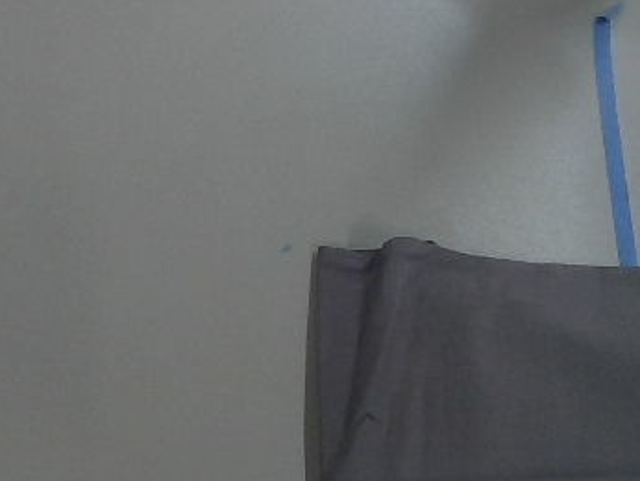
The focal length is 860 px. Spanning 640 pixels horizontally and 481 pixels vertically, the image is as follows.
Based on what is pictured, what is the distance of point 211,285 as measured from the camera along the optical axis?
0.374m

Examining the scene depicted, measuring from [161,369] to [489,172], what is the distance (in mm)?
185

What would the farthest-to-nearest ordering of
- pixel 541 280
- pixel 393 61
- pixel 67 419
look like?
pixel 393 61
pixel 541 280
pixel 67 419

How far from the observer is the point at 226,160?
0.399 meters

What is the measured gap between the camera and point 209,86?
41.2cm

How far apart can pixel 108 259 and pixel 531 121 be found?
22.1 centimetres

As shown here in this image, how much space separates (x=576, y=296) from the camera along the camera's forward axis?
0.408 meters

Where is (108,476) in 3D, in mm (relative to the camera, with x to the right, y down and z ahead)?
(-84, 93, 335)

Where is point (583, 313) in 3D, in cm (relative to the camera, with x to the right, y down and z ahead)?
(12.5, 3.5, 40.5)

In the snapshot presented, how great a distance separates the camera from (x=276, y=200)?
39.6cm

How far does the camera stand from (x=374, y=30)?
44.3 centimetres

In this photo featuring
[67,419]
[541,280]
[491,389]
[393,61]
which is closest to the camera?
[67,419]

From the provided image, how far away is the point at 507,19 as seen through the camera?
18.22 inches

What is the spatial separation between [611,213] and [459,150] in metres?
0.083

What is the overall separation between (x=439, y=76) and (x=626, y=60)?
10.9 centimetres

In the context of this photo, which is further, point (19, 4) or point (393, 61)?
point (393, 61)

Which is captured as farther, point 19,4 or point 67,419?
point 19,4

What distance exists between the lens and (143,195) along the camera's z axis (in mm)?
385

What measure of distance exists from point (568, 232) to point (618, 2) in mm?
147

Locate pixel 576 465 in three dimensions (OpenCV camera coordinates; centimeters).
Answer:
(11.3, 9.9, 37.2)

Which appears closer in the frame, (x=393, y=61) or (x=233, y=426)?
(x=233, y=426)

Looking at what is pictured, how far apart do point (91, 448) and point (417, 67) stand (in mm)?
242

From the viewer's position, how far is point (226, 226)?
1.268 ft
